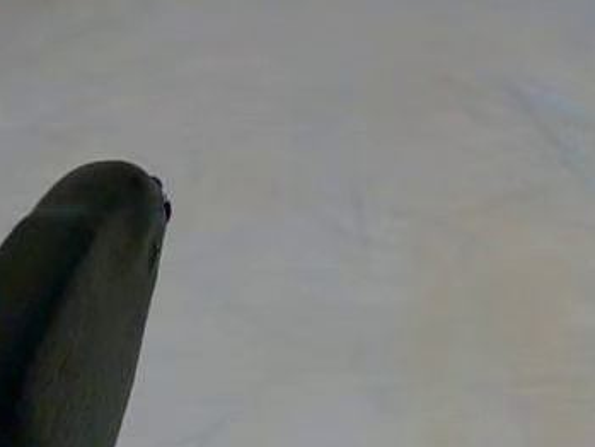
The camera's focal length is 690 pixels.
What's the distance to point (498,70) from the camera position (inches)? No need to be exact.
About 21 in

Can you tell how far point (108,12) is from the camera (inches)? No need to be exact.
About 33 in

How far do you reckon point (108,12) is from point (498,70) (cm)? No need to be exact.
About 53 cm

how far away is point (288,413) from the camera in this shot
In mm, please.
About 309 mm

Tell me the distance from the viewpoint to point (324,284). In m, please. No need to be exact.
About 0.37 m

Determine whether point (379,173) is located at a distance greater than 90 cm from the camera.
No

